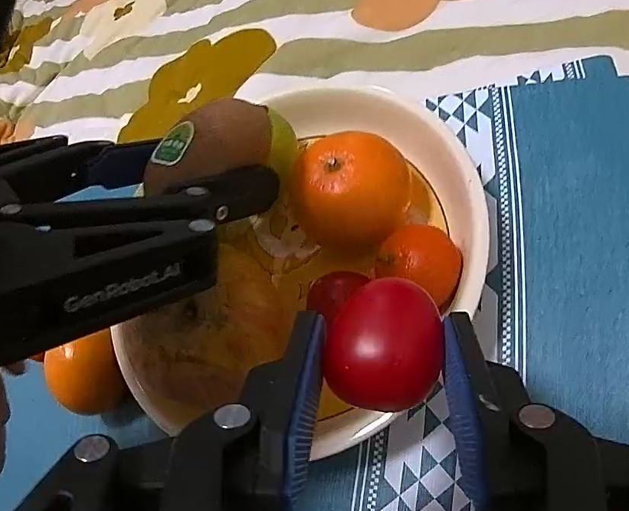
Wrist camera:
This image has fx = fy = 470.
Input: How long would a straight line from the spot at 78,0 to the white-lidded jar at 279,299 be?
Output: white-lidded jar not found
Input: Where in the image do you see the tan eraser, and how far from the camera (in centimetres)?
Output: not in the image
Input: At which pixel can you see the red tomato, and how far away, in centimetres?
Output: 382,345, 10.8 cm
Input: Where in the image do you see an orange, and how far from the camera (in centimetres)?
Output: 83,371, 21.8 cm
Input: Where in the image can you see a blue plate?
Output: not in this picture
